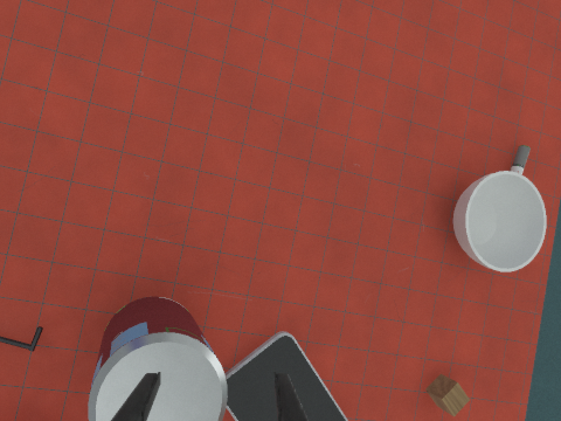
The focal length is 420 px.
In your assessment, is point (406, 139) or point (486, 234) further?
point (486, 234)

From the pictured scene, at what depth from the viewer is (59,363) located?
29.8 cm

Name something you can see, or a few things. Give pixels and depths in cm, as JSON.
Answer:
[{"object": "bowl", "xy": [500, 221], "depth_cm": 43.1}, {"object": "hex key", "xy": [8, 340], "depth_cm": 28.4}, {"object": "battery", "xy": [520, 159], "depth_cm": 43.6}, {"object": "block", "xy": [448, 394], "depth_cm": 38.9}, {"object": "can", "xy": [164, 350], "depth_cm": 21.9}]

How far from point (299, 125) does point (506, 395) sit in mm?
341

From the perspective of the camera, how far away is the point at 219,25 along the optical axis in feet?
1.121

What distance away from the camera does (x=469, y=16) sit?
42.8 cm

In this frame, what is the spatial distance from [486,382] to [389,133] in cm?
26.4

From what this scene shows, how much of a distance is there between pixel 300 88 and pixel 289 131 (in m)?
0.040

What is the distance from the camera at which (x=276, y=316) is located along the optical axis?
1.171ft

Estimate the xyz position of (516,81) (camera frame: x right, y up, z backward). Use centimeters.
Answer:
(23.7, 13.1, -44.7)

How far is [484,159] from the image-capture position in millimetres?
433

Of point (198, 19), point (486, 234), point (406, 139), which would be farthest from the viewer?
point (486, 234)

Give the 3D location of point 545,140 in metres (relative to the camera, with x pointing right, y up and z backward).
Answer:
(0.273, 0.072, -0.460)

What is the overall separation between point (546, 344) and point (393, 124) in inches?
61.45

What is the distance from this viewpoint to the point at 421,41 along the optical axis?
16.08 inches

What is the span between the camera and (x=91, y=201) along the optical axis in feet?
1.007

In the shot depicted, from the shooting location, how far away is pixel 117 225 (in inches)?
12.33
